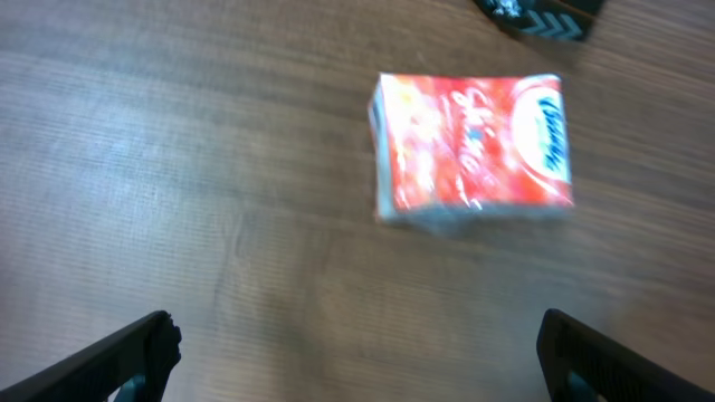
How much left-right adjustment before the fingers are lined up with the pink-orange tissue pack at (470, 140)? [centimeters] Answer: right by 4.2
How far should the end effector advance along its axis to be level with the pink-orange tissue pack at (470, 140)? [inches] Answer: 2.4
